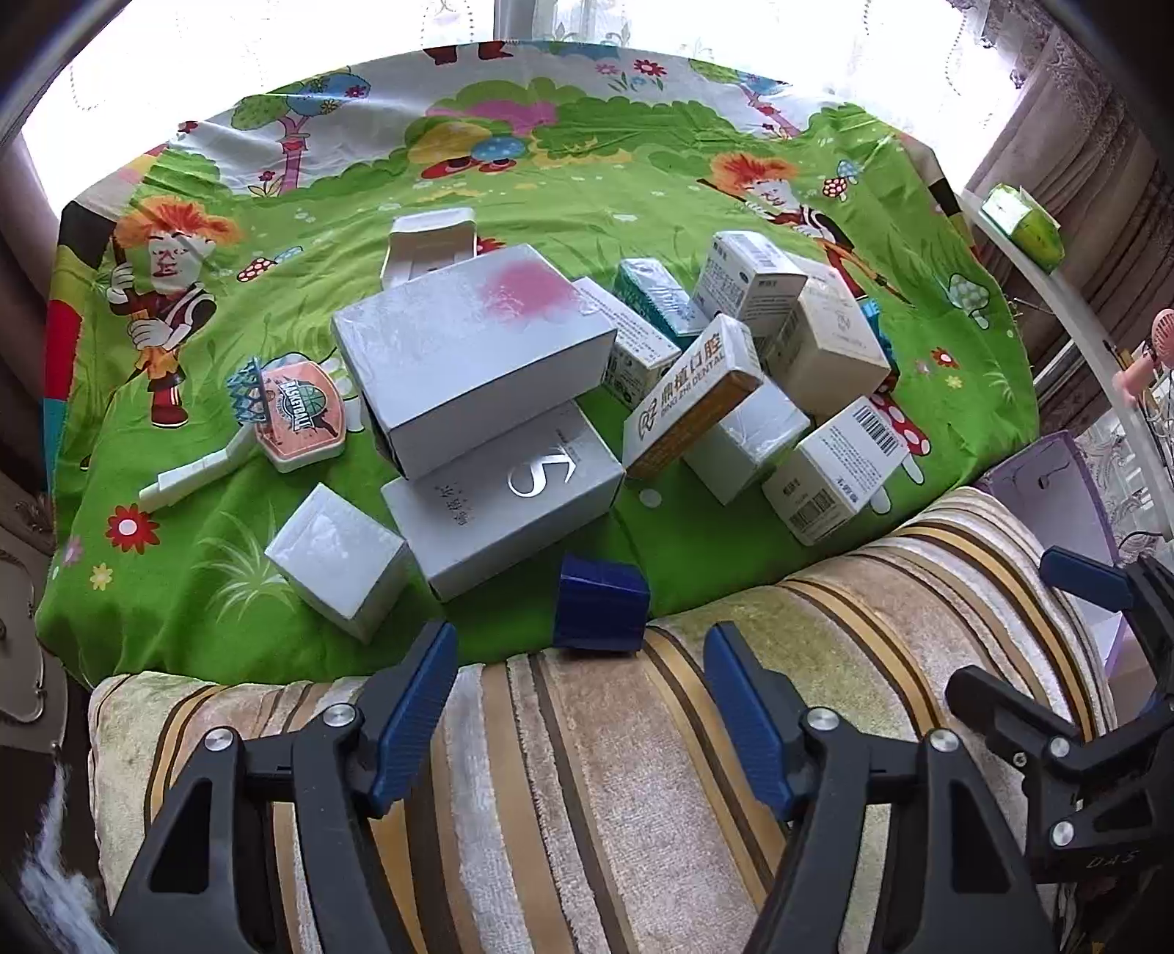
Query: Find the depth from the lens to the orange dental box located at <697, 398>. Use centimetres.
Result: 15.6
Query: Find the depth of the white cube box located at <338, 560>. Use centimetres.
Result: 13.1
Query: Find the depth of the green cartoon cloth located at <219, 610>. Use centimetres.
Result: 15.2
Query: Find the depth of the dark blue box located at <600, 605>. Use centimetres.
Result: 12.8
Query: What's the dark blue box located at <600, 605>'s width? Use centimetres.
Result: 2.8
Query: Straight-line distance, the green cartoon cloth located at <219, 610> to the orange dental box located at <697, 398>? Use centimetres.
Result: 22.1
